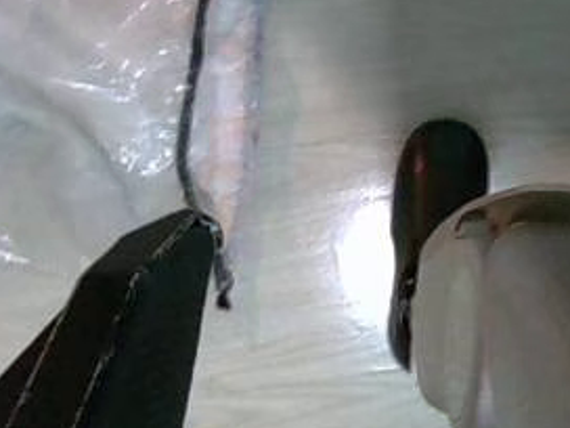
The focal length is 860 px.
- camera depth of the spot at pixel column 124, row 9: 556 millimetres
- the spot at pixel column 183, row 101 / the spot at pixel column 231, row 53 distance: 45 millimetres
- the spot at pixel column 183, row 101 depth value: 576 millimetres
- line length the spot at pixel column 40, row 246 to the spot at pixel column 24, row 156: 68 millimetres
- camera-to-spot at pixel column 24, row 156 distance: 600 millimetres
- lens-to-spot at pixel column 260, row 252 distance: 626 millimetres
